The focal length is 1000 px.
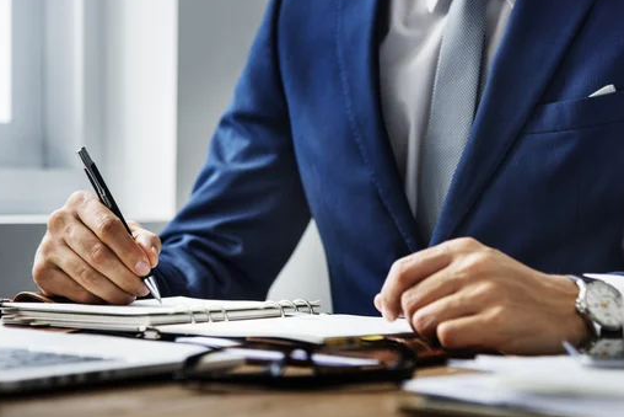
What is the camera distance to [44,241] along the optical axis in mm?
1309

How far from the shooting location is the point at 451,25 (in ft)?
5.01

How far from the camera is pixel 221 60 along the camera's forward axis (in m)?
2.08

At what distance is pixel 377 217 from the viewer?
5.07 ft

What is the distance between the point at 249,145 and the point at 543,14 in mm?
571

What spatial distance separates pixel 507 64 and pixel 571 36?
0.10 meters

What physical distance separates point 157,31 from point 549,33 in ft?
2.85

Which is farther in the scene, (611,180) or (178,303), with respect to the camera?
(611,180)

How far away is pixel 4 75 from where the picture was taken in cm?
211

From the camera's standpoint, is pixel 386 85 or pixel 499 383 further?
pixel 386 85

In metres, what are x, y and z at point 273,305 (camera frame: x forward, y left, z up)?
(1.13, 0.04, -0.11)

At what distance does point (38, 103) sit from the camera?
84.4 inches

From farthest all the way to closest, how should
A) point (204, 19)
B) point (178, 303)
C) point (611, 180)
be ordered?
point (204, 19) > point (611, 180) > point (178, 303)

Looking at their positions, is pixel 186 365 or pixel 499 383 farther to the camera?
pixel 186 365

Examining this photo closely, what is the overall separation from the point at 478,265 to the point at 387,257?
0.63 meters

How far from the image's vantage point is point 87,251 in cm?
123

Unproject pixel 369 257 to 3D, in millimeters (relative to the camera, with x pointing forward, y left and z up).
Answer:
(1587, -91, -78)

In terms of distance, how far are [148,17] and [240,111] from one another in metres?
0.38

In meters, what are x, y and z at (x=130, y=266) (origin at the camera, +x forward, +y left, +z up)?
(1.22, 0.22, -0.07)

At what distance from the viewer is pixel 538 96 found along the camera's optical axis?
4.69ft

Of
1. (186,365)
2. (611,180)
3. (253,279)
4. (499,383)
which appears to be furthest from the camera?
(253,279)

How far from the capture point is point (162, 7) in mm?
2000

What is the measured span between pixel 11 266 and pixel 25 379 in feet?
3.63
